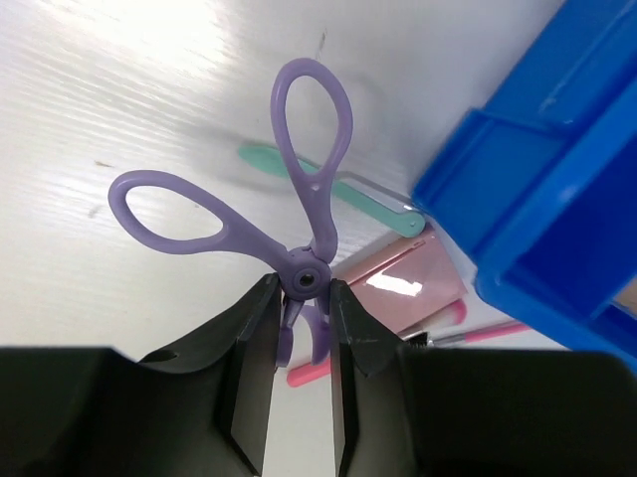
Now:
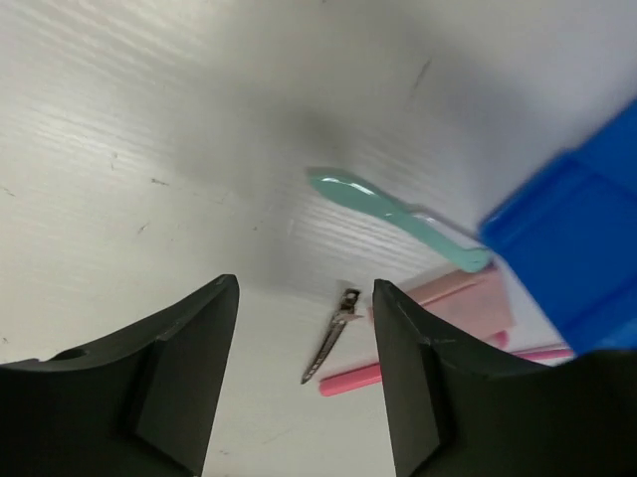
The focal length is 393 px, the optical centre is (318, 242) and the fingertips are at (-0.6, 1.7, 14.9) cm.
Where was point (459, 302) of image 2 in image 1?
[404, 269]
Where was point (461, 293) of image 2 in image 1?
[403, 258]
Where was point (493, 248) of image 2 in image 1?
[423, 209]
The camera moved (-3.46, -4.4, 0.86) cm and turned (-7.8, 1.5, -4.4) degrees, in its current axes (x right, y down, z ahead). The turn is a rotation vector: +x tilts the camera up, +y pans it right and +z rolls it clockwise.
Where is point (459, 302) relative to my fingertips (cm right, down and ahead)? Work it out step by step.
In image 1: (404, 269)
Lens distortion: small
Without the rotation = (404, 269) rotated by (7.8, -1.5, 4.4) degrees = (393, 222)
Parallax in y = 222 - 302 = -80 px
Pixels from centre = 222 - 242 = -20 px
Depth = (focal length · move down - pixels from centre · move ahead) / parallax = (393 · (-4.4) - (-20) · 0.86) / (-80) = (-1729.2 - (-17.2)) / (-80) = -1712 / (-80) = 21.4 cm
Right of the camera = (x - centre x) · depth / focal length = (459 - 318) · 21.4 / 393 = 7.7 cm
Down from the camera = (y - centre y) · depth / focal length = (302 - 242) · 21.4 / 393 = 3.3 cm
From the fingertips = (right, down, depth) - fingertips = (7.7, 3.3, 21.4) - (-0.6, 1.7, 14.9) = (8.3, 1.6, 6.5) cm
Between the fingers? no
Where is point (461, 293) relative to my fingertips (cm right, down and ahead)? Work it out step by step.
In image 1: (403, 258)
Lens distortion: small
Without the rotation = (403, 258) rotated by (7.8, -1.5, 4.4) degrees = (393, 211)
Parallax in y = 211 - 293 = -82 px
Pixels from centre = 211 - 242 = -31 px
Depth = (focal length · move down - pixels from centre · move ahead) / parallax = (393 · (-4.4) - (-31) · 0.86) / (-82) = (-1729.2 - (-26.66)) / (-82) = -1702.54 / (-82) = 20.8 cm
Right of the camera = (x - centre x) · depth / focal length = (461 - 318) · 20.8 / 393 = 7.6 cm
Down from the camera = (y - centre y) · depth / focal length = (293 - 242) · 20.8 / 393 = 2.7 cm
From the fingertips = (right, down, depth) - fingertips = (7.6, 2.7, 20.8) - (-0.6, 1.7, 14.9) = (8.2, 1.0, 5.9) cm
Between the fingers? no
